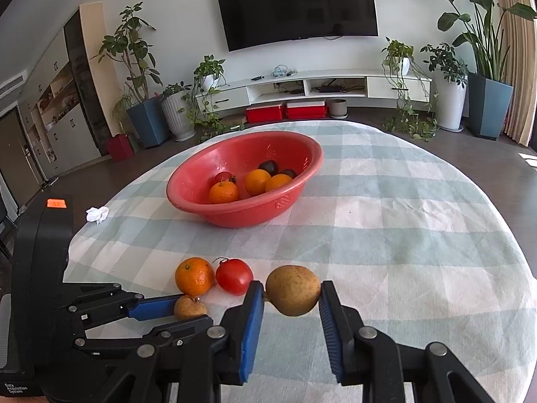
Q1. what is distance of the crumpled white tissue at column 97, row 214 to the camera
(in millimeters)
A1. about 338 millimeters

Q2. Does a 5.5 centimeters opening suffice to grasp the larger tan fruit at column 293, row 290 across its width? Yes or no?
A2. yes

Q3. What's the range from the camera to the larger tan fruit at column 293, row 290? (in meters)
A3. about 0.108 meters

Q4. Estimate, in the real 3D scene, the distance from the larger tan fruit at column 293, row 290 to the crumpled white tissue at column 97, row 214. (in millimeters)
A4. about 433 millimeters

